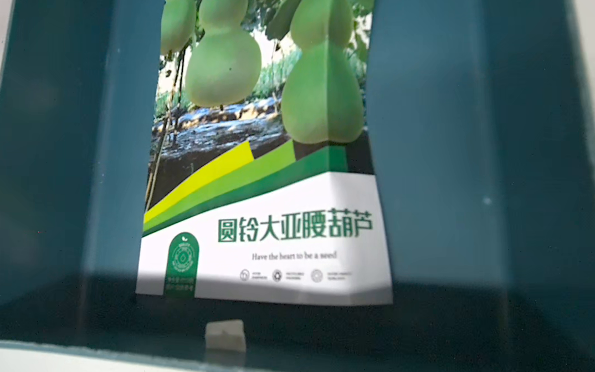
(1) Compare the depth of pixel x=116, y=114 and pixel x=10, y=42; which is closer to the camera?
Solution: Looking at pixel x=116, y=114 and pixel x=10, y=42, what sits nearer the lens is pixel x=10, y=42.
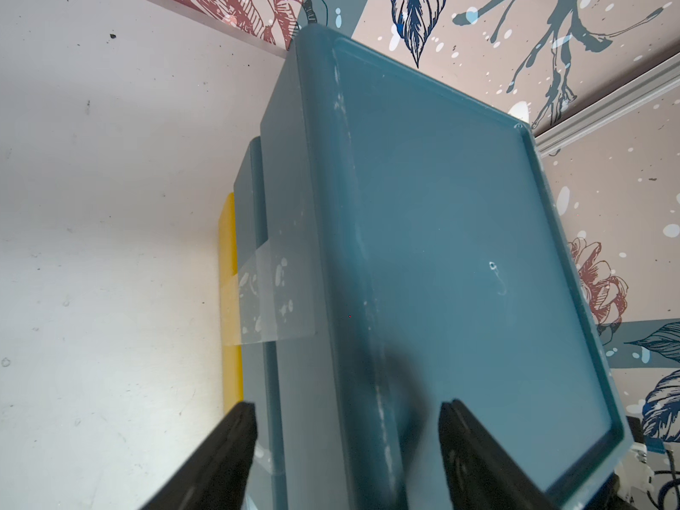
(2) Compare the depth of pixel x=242, y=431 and pixel x=628, y=397; which is closer to the camera?
Solution: Looking at pixel x=242, y=431 and pixel x=628, y=397, what sits nearer the lens is pixel x=242, y=431.
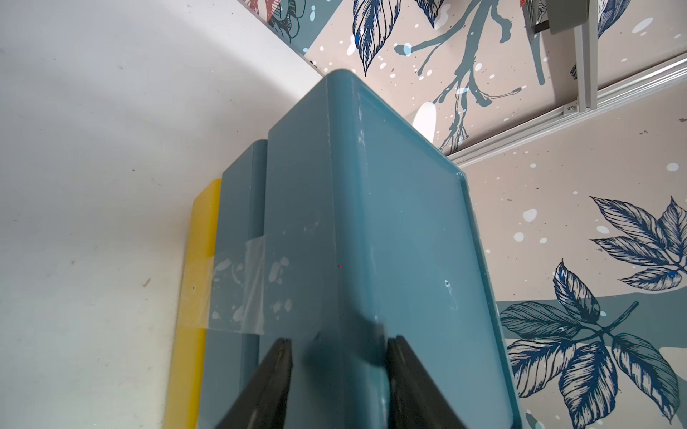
(3) Compare the depth of pixel x=289, y=266 and pixel x=608, y=195; which is closer to the camera?
Solution: Looking at pixel x=289, y=266 and pixel x=608, y=195, what sits nearer the lens is pixel x=289, y=266.
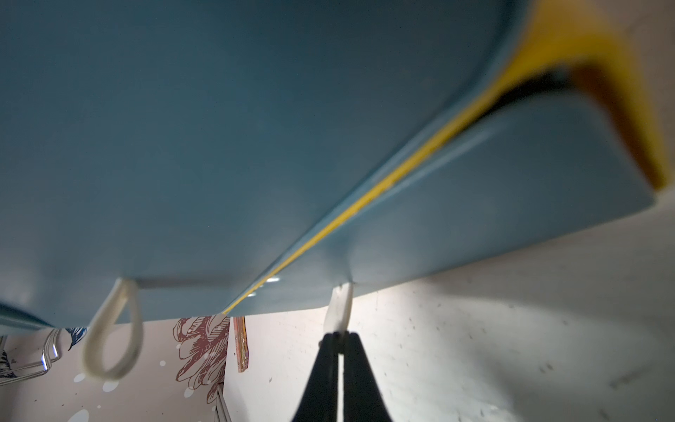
(4) Compare the depth of pixel x=479, y=334 and pixel x=265, y=352; which is closer to the camera?
Solution: Looking at pixel x=479, y=334 and pixel x=265, y=352, what sits nearer the lens is pixel x=479, y=334.
